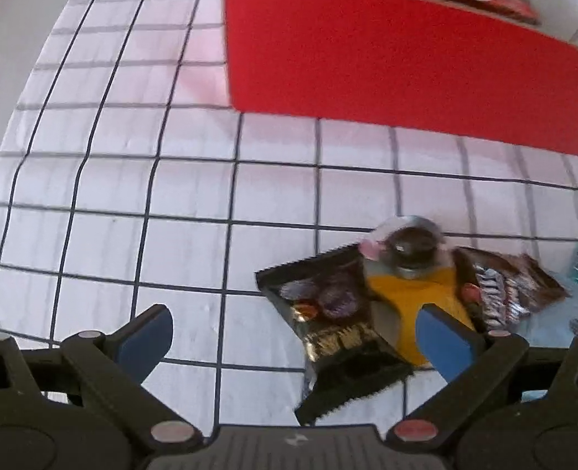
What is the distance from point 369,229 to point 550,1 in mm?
294

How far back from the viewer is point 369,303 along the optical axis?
0.181 m

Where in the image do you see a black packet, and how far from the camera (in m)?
(332,329), 0.172 m

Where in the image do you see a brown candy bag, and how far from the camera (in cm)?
(504, 290), 18.3 cm

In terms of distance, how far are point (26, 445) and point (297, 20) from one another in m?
0.179

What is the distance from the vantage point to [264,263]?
0.701 ft

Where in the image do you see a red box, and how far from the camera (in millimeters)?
[410,74], 194 millimeters

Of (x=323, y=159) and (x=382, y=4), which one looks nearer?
(x=382, y=4)

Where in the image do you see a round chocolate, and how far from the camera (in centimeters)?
(410, 245), 21.1 centimeters

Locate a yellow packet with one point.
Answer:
[416,301]

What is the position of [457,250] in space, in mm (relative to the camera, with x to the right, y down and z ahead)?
(85, 9, 198)

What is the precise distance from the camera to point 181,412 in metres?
0.186

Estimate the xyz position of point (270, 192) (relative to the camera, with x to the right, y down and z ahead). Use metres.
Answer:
(-0.010, -0.023, 0.227)

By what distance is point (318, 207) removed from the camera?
226mm

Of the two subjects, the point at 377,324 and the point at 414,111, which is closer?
the point at 377,324

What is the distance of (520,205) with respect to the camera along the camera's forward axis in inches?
9.22

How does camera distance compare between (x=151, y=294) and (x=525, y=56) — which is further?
(x=151, y=294)

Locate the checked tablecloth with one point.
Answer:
(106,195)

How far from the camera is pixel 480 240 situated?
0.738 ft

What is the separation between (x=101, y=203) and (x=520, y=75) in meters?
0.238

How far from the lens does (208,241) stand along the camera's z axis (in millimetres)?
215

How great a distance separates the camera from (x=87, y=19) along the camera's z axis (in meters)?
0.267

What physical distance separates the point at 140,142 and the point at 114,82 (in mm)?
56
